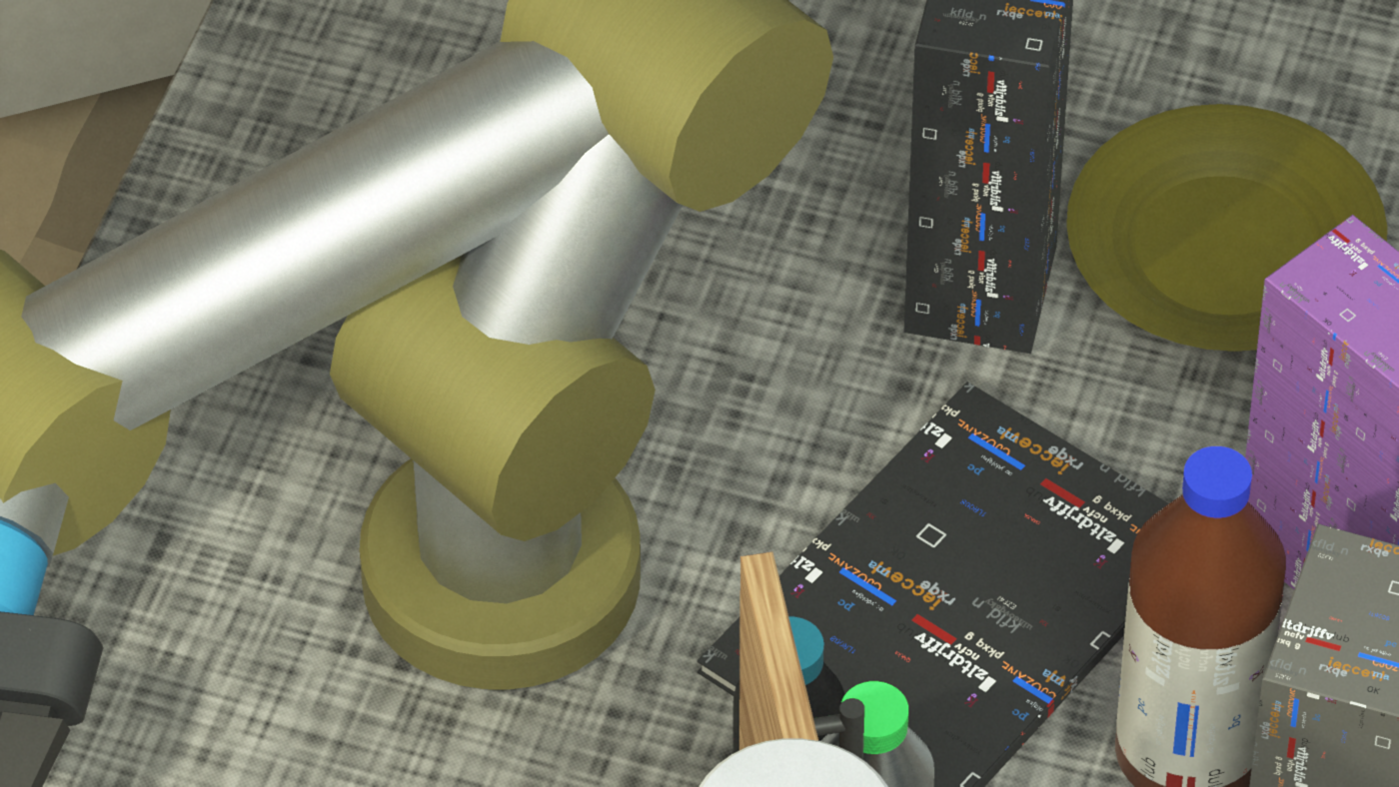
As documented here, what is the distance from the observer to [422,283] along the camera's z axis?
2.826m

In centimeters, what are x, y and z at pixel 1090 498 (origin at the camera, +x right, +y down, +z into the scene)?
(18.8, 5.1, 299.3)

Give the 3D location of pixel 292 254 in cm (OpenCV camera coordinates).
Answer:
(-18.3, -6.3, 278.9)

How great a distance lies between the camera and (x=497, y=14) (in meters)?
3.199

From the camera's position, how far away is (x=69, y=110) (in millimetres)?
4272

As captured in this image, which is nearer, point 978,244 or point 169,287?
point 169,287

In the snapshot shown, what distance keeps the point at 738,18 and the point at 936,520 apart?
351mm

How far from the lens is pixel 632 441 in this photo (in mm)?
2865

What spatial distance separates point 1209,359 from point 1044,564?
159mm

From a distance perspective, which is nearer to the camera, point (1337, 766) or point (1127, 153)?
point (1337, 766)

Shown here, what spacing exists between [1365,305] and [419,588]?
46.7 cm

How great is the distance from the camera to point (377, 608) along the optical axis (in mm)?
2937

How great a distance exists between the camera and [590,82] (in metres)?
2.756

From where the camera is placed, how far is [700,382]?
10.007 ft

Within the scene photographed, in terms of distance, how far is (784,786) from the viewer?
2.379 m

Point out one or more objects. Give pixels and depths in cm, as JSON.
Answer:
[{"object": "bottle", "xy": [1199, 631], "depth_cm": 278.3}, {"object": "box", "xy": [985, 168], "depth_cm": 295.6}]

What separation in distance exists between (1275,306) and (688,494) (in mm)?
330
